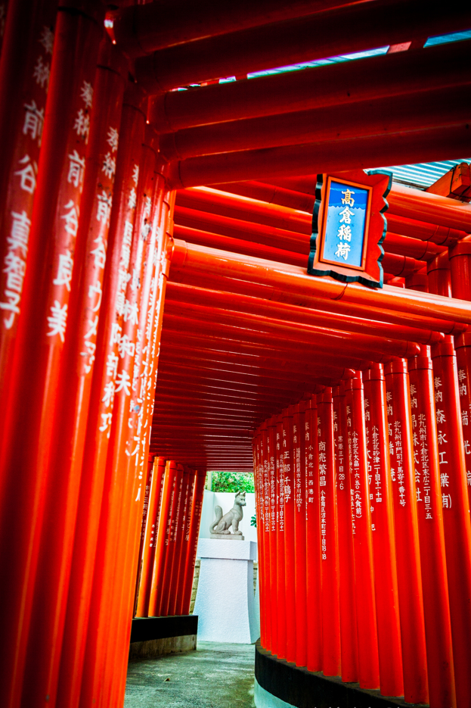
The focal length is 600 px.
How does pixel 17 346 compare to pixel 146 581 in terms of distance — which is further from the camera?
pixel 146 581

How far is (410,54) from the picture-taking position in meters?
2.46

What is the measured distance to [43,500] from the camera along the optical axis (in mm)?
1869

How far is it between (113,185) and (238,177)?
37.0 inches

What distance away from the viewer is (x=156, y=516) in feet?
35.8

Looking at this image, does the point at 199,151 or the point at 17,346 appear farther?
the point at 199,151

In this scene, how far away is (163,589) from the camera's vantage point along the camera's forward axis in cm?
1088

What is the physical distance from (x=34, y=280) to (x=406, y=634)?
4.13m

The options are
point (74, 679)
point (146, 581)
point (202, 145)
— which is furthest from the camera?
point (146, 581)

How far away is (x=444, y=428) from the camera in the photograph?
4.67 m

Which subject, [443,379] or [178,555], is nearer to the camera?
[443,379]

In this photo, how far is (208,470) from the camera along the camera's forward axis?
12.7m

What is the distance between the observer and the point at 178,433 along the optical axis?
9.02m

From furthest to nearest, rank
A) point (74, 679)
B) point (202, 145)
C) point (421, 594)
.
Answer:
point (421, 594), point (202, 145), point (74, 679)

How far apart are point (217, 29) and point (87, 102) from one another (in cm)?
65

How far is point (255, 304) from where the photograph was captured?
4.53m

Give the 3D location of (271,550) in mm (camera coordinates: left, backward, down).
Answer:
(-450, -7508, 2437)

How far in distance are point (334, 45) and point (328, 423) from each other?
14.1 ft

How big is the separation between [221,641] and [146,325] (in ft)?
35.8

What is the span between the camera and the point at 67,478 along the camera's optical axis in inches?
75.5

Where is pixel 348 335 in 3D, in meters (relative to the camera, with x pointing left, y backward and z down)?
(-0.94, -4.99, -0.15)

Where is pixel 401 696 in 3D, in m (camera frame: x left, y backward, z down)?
(-1.28, -4.69, 2.63)

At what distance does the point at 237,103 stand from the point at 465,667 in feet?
13.1
